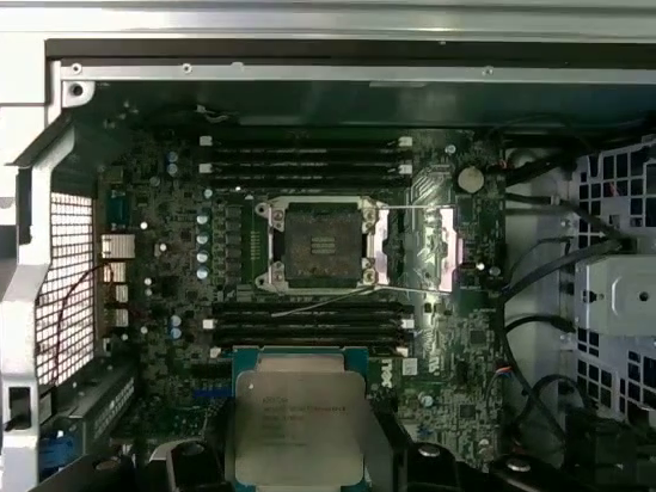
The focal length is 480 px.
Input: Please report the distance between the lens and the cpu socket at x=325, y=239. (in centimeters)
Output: It's roughly 36.5 centimeters from the lens.
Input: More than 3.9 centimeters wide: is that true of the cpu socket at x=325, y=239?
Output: Yes
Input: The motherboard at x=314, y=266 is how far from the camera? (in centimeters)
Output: It's 36.5 centimeters away.
